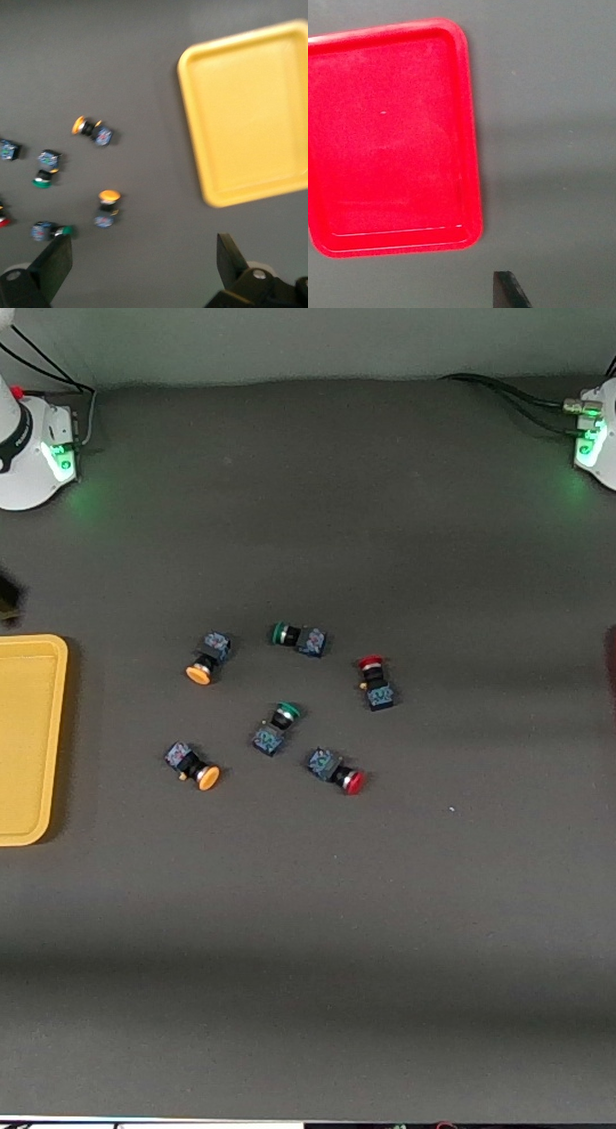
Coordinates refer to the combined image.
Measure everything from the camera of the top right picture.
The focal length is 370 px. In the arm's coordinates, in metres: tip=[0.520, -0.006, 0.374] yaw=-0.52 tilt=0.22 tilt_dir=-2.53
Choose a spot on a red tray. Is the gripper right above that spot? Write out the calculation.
Red tray: pixel (309, 211)
Spot straight below the gripper: (428, 127)
Gap right in the image ~ -0.183 m
Gap up in the image ~ -0.127 m
Image right, in the arm's axes = (cos(yaw), sin(yaw)) = (cos(-0.52), sin(-0.52)) = (0.868, -0.497)
Image up, in the arm's axes = (-sin(yaw), cos(yaw)) = (0.497, 0.868)
Move = gap right * image right + gap up * image up = -0.183 * (0.868, -0.497) + (-0.127) * (0.497, 0.868) = (-0.222, -0.019) m
Target = tip + move = (0.520, -0.006) + (-0.222, -0.019) = (0.298, -0.025) m
Distance to move = sqrt((-0.222)**2 + (-0.019)**2) = 0.223 m
Lined up (within 0.02 m)? 0.223 >= 0.02, so no
